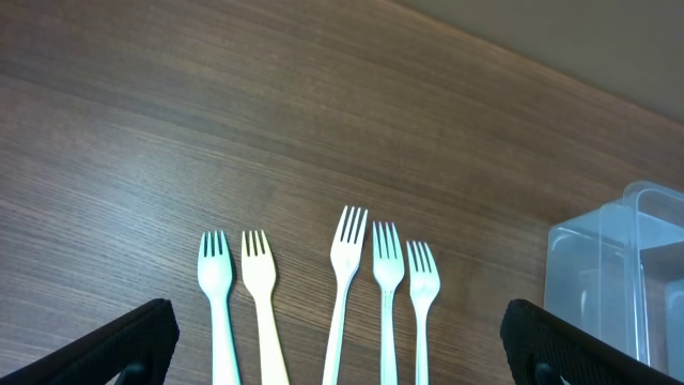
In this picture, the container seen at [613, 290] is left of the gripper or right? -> Right
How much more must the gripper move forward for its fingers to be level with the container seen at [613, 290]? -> 13.2cm
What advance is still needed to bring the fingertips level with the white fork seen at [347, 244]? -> 18.5cm
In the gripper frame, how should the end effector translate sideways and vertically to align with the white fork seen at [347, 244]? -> 0.5cm right and 10.3cm down
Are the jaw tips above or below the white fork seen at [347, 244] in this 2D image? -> Below
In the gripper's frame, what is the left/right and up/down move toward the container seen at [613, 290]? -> 20.8cm right and 10.9cm down
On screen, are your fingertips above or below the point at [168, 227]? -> Below
